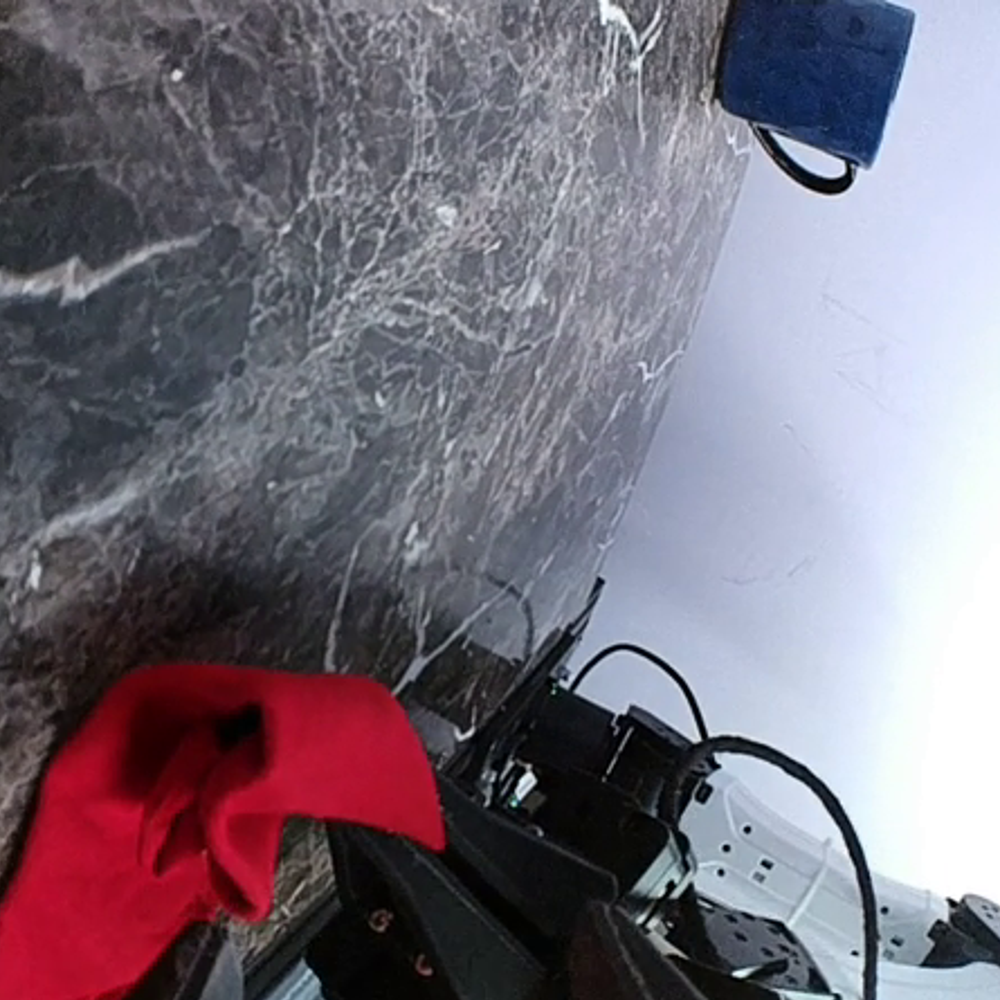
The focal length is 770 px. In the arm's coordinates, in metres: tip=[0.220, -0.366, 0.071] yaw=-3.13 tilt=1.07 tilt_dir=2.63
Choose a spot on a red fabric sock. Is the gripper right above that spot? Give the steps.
Red fabric sock: pixel (162, 814)
Going straight down, the gripper lands at: (213, 824)
Error right in the picture ≈ -0.001 m
Error up in the picture ≈ -0.012 m
Picture right, in the arm's axes = (cos(yaw), sin(yaw)) = (cos(-3.13), sin(-3.13)) = (-1.000, -0.012)
Picture up, in the arm's axes = (-sin(yaw), cos(yaw)) = (0.012, -1.000)
Move = error right × picture right + error up × picture up = -0.001 × (-1.000, -0.012) + (-0.012) × (0.012, -1.000) = (0.001, 0.012) m
Goal = tip + move = (0.220, -0.366) + (0.001, 0.012) = (0.221, -0.354) m
Distance to move = √(0.001² + 0.012²) = 0.012 m
Lined up (within 0.02 m)? 0.012 < 0.02, so yes
